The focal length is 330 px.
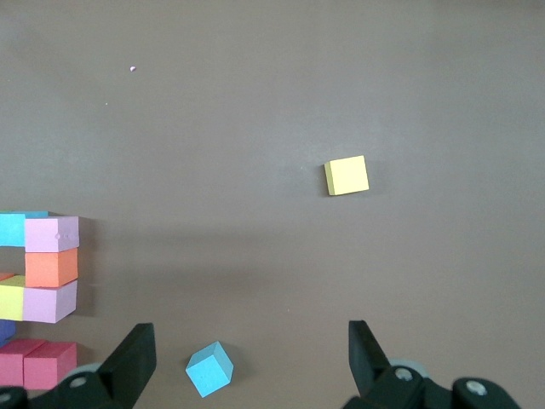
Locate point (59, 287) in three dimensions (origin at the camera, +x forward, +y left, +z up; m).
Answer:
(0.586, 0.386, -0.147)

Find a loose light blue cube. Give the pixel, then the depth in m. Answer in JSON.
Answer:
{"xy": [210, 369], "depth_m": 0.587}

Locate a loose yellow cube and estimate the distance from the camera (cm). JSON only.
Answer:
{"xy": [347, 175], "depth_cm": 55.5}

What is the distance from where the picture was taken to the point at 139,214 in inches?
24.85

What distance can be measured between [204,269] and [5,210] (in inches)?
15.93

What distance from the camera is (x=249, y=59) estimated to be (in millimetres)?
610

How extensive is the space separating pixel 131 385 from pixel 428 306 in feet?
2.072

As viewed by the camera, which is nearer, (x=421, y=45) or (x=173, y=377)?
(x=421, y=45)

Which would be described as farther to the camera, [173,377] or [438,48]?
[173,377]

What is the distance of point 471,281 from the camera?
2.064 feet

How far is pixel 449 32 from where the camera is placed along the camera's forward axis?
602mm

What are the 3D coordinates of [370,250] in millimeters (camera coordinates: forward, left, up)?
(628, -184, -86)

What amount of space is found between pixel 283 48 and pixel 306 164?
0.218 m

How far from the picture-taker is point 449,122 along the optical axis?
0.612 meters

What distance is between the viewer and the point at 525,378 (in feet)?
2.097

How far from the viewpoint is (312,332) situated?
0.639m

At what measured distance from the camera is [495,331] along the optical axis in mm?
634

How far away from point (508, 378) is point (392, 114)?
56.2 centimetres
